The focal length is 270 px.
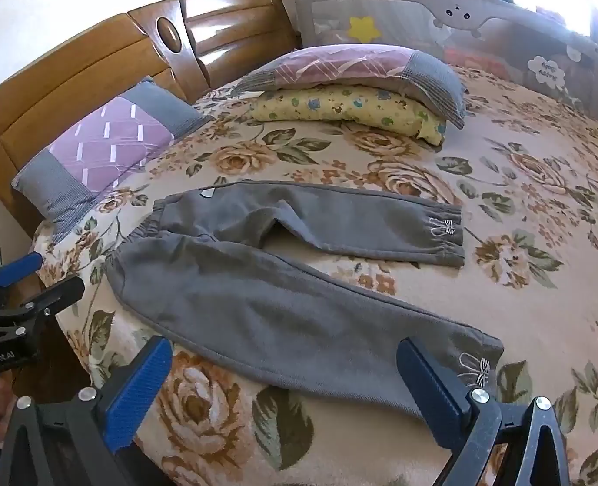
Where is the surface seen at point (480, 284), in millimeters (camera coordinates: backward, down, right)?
(-273, 47, 226)

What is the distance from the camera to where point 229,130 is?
70.2 centimetres

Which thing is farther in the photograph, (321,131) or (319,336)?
(321,131)

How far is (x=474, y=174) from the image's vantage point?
0.406 m

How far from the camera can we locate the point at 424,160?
45.4cm

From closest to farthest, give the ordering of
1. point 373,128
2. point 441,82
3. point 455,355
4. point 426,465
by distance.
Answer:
point 426,465, point 455,355, point 441,82, point 373,128

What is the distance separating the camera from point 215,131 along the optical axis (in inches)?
28.53

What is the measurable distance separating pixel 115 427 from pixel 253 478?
198mm

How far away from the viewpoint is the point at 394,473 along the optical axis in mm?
154

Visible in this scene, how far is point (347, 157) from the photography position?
500mm

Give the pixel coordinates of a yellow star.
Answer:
(363, 28)

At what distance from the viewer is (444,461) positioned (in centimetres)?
14.9

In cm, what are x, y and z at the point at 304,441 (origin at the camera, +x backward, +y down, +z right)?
(-19.0, 17.6, 0.8)

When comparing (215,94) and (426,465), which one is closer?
(426,465)

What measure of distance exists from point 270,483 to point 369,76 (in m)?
0.664

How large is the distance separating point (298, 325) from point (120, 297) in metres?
0.264

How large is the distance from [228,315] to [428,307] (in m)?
0.226

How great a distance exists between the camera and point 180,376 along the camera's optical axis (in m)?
0.247
